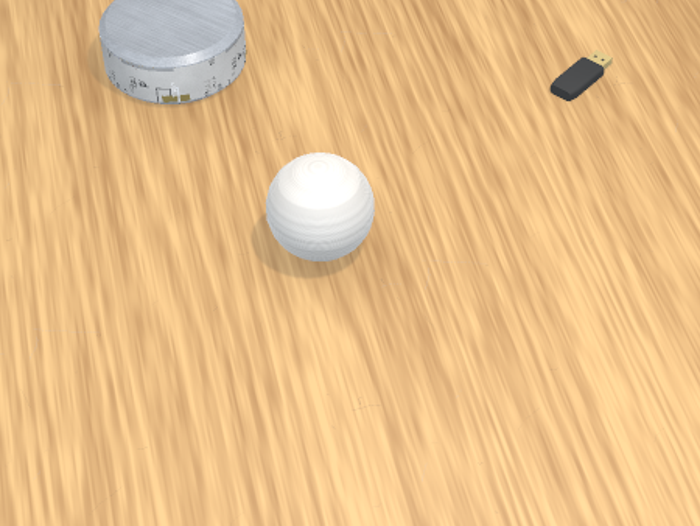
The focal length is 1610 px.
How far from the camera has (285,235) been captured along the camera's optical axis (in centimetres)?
82.1

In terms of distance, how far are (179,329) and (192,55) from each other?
0.601ft

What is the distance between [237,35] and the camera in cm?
93.7

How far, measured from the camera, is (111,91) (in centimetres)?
95.3

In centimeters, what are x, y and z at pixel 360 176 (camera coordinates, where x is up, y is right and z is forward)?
(4.4, 0.5, 82.6)

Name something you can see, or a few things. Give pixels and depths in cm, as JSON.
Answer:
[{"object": "can", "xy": [173, 41], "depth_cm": 92.8}, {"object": "plug", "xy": [581, 75], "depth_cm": 94.2}, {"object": "ball", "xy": [319, 207], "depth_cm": 80.9}]

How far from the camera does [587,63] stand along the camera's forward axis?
950 millimetres

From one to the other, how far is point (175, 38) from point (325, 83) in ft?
0.306

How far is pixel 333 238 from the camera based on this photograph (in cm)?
81.6

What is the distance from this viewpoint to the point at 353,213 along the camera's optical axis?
2.677 ft

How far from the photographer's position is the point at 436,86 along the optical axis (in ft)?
3.116

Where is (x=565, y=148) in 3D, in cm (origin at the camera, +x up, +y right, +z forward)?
(6.5, 12.3, 90.9)

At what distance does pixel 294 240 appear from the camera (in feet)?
2.688
